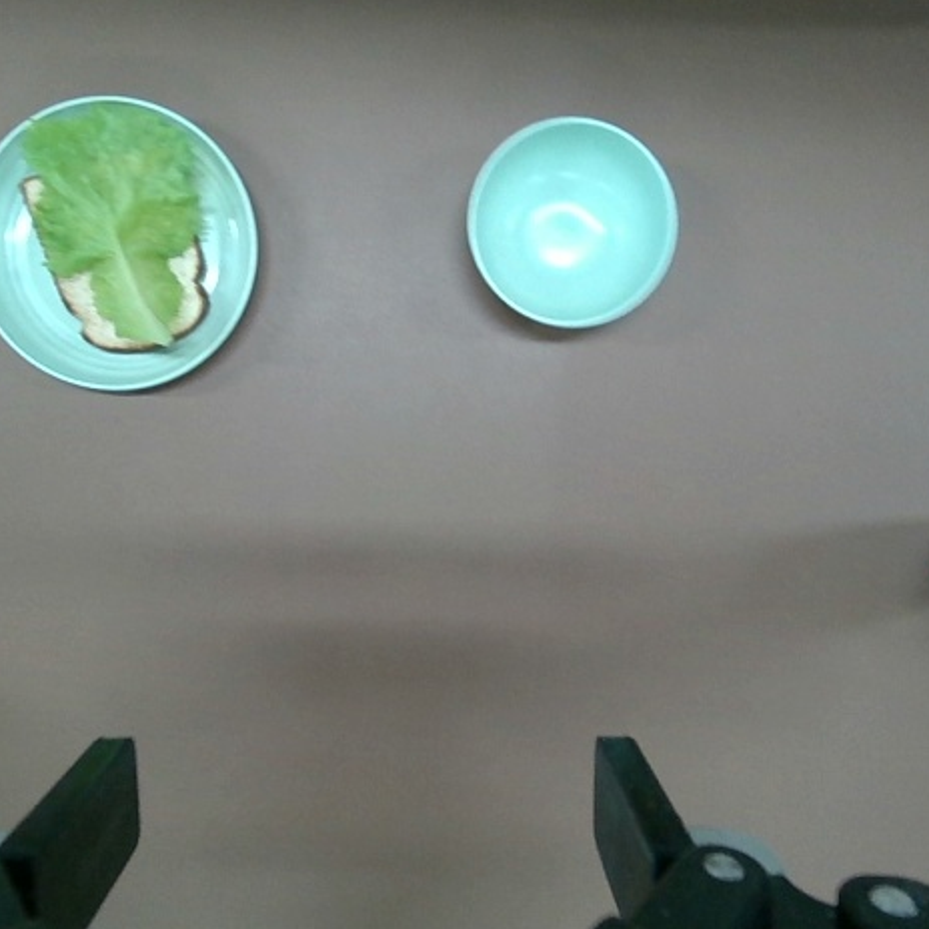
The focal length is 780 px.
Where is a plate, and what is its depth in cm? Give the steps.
Pixel: (13, 281)
Endpoints: (6, 137), (217, 348)
Size in the image = √((217 - 6)² + (348 - 137)²) = 298 px
Physical size ≈ 20.3 cm
Distance from the camera = focal length · physical size / size in the image = 780 · 20.3 / 298 = 53.1 cm
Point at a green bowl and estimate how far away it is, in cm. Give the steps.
Pixel: (573, 203)
Endpoints: (478, 175), (668, 270)
Size in the image = √((668 - 478)² + (270 - 175)²) = 212 px
Physical size ≈ 13.9 cm
Distance from the camera = focal length · physical size / size in the image = 780 · 13.9 / 212 = 51.1 cm
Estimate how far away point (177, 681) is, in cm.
58.4
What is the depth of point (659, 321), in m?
0.562
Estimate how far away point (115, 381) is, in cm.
54.6
